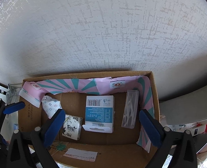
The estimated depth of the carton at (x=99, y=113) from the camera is 0.179 m.
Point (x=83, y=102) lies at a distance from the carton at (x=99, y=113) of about 0.054 m.
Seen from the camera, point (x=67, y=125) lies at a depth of 0.187 m.
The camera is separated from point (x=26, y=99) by 0.168 m.
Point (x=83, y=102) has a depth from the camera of 0.210 m.
